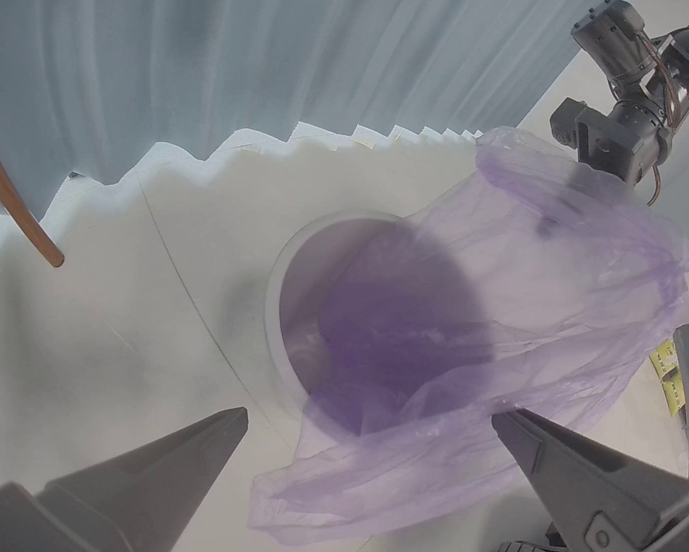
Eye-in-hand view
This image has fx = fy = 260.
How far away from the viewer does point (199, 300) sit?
Approx. 39.0 cm.
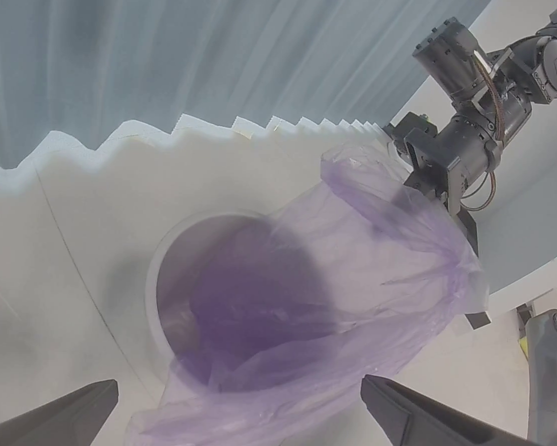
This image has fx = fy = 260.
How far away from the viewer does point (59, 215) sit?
Approx. 40.5 cm.
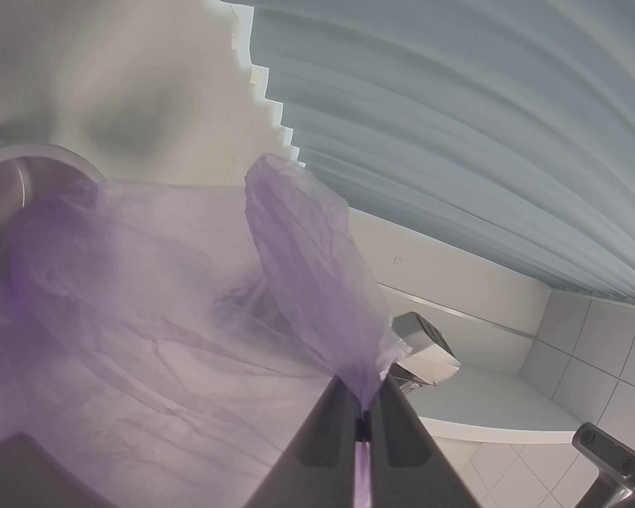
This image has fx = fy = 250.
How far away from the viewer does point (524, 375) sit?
Approx. 197.6 cm.
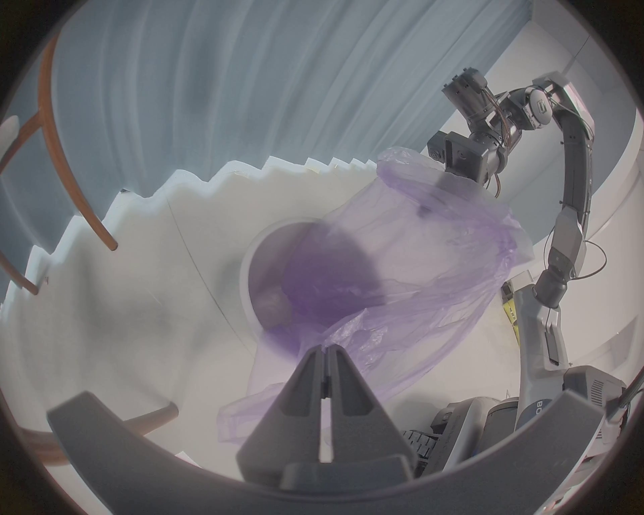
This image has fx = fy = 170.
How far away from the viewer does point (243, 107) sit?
Approx. 42.1 cm.
